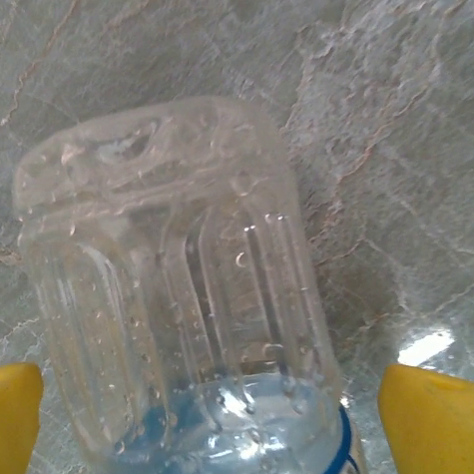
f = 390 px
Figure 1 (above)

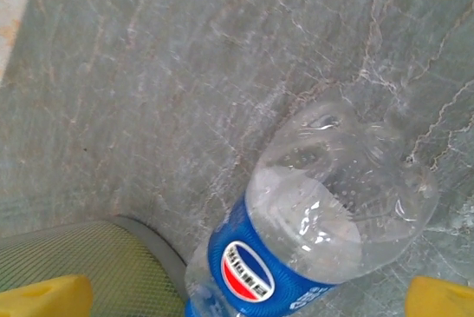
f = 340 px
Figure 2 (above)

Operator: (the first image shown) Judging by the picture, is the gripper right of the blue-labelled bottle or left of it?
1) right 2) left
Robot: 1)
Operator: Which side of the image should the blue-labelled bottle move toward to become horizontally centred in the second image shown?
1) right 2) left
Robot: 2)
